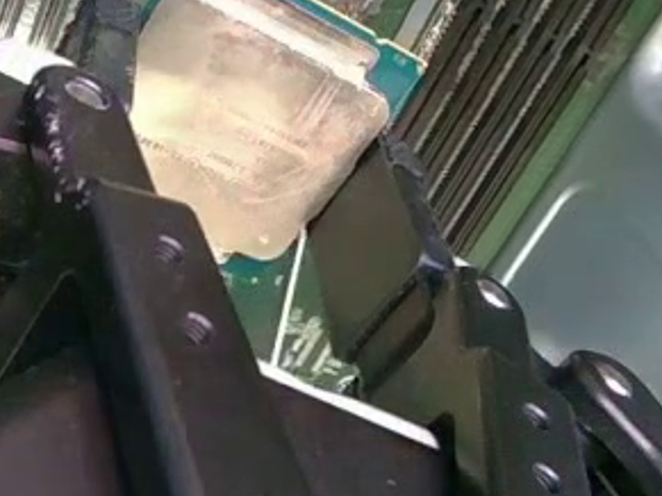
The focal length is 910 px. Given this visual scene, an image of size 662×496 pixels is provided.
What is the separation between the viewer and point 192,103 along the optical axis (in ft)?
0.453

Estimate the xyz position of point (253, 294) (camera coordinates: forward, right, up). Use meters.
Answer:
(0.260, -0.022, -0.013)

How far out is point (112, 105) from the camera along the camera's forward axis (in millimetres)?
108

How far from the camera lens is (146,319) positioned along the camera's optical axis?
2.93 inches

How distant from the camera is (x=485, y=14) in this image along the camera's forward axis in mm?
222

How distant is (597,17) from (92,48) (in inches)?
5.82

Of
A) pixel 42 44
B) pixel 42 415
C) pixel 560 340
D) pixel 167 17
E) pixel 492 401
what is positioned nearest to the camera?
pixel 42 415

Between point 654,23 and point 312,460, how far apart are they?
0.188 metres

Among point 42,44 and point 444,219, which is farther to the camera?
point 444,219

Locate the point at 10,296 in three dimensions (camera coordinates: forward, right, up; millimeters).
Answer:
(96, -35, -6)

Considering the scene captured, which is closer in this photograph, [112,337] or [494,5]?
[112,337]

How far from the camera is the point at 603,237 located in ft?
0.753

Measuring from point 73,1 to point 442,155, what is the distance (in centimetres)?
10.2

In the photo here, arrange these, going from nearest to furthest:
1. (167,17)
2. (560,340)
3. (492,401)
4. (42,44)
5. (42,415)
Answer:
1. (42,415)
2. (492,401)
3. (167,17)
4. (42,44)
5. (560,340)

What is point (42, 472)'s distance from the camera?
65 millimetres

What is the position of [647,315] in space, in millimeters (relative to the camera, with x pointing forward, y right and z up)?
(208, 67, -14)

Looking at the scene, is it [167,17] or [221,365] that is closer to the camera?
[221,365]

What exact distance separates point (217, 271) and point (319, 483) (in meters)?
0.021

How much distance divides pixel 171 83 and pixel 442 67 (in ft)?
0.356

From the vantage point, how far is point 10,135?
10.0 cm

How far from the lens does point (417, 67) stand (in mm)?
146

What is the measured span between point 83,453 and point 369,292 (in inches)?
2.81

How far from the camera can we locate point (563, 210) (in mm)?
248
